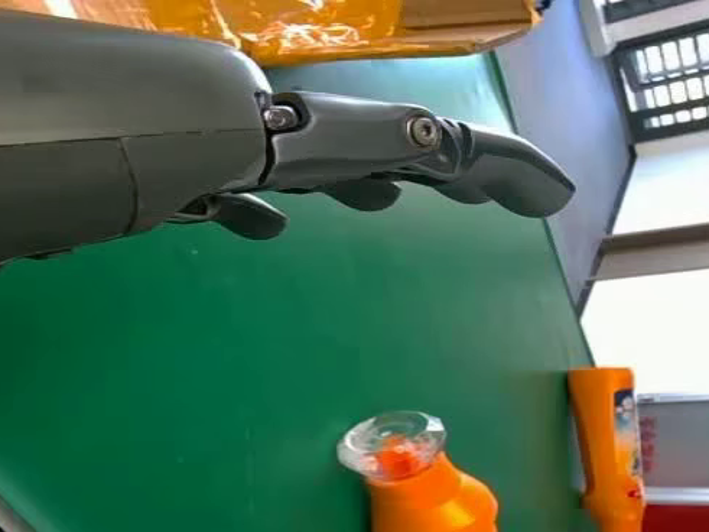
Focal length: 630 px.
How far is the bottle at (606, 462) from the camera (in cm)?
61.9
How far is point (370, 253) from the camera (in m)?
0.38
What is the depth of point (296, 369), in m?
0.32
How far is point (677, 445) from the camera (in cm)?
118.2
